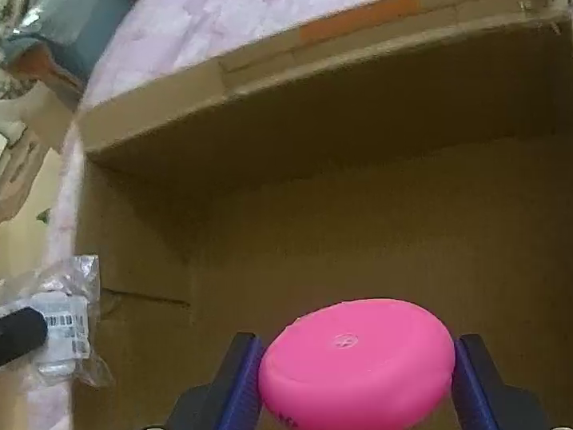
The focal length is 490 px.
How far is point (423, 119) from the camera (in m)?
0.250
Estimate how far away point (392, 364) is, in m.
0.100
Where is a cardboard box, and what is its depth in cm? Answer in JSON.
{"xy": [415, 147], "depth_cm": 28.5}
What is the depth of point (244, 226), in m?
0.337
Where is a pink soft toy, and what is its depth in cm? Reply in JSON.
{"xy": [353, 374], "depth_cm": 9.8}
